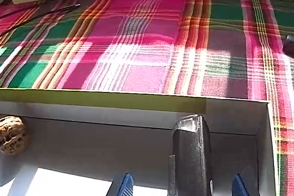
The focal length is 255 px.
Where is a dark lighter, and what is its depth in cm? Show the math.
Position in the image: (192, 175)
Endpoints: (169, 178), (210, 175)
Size in pixels = √((210 − 169)² + (178 − 175)²) = 41 px
Physical size ≈ 2.2 cm
Distance = focal length × physical size ÷ size in pixels = 255 × 2.2 ÷ 41 = 13.7 cm
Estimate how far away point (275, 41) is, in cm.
23.8
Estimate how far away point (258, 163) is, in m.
0.155
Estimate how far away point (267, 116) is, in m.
0.142
